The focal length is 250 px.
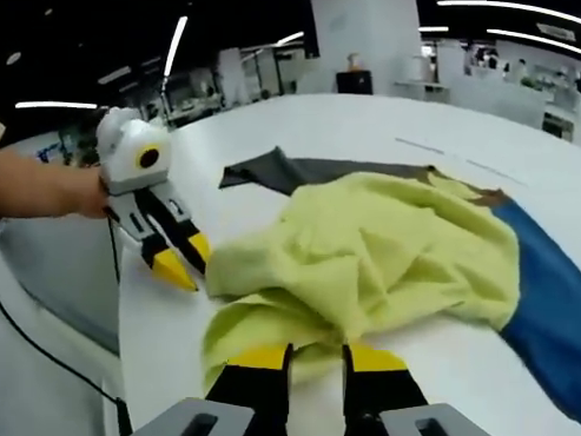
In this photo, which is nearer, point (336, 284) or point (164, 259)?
point (336, 284)

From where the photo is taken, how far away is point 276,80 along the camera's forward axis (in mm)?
5010

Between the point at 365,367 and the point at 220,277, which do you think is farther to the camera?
the point at 220,277

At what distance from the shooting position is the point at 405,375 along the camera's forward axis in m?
0.069

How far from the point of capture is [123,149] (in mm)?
194

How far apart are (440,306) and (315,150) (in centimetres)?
41.6

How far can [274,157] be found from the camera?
490 mm

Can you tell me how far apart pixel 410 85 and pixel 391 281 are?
3.009 m

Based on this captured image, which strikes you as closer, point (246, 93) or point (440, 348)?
point (440, 348)

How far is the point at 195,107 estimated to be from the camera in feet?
15.709

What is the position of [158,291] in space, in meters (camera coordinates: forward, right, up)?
(0.237, -0.145, -0.078)

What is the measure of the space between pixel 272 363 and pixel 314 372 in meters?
0.072

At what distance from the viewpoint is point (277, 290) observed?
0.160 m

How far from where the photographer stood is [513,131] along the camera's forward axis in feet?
1.635

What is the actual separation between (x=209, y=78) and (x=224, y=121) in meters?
4.758

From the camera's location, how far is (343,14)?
230.0 centimetres

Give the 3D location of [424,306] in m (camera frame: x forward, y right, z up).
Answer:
(0.157, 0.098, -0.066)

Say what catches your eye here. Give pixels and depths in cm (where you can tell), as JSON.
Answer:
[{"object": "blue cloth", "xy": [563, 332]}, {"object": "garment", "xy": [381, 250], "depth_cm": 19.4}]
